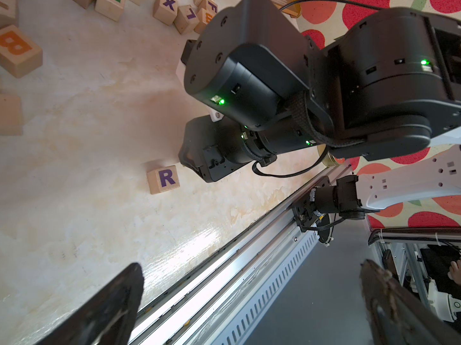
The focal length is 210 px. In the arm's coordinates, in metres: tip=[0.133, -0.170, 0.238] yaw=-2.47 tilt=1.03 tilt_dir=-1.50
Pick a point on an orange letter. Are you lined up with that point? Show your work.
Orange letter: at (8, 40)
Spot straight below the gripper: (116, 243)
Offset right in the picture: about -0.128 m
Offset up in the picture: about 0.176 m
Picture right, in the arm's axes = (cos(yaw), sin(yaw)) = (cos(-2.47), sin(-2.47)) = (-0.783, -0.622)
Picture up, in the arm's axes = (-sin(yaw), cos(yaw)) = (0.622, -0.783)
Move = offset right * picture right + offset up * picture up = -0.128 * (-0.783, -0.622) + 0.176 * (0.622, -0.783) = (0.210, -0.058) m
Goal = tip + move = (0.133, -0.170) + (0.210, -0.058) = (0.343, -0.228) m
Length of the move = sqrt(0.210^2 + (-0.058)^2) = 0.218 m
Lined up (within 0.02 m)? 0.218 >= 0.02, so no
